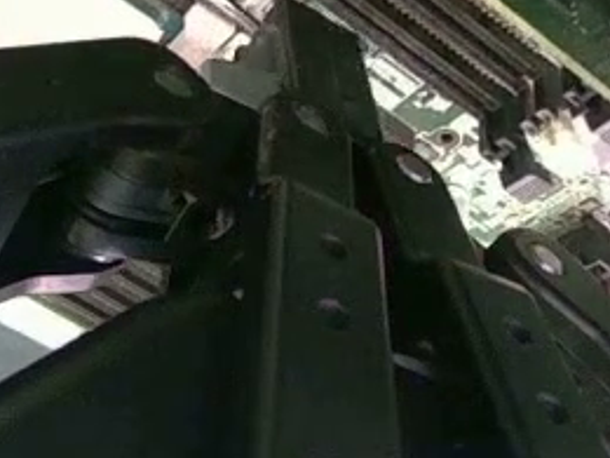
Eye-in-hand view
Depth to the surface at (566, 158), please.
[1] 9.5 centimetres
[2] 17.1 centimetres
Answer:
[2]
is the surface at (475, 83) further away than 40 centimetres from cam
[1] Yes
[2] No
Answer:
[2]
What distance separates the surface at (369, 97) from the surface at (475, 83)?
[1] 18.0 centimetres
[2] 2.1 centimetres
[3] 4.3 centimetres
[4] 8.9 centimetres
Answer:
[3]
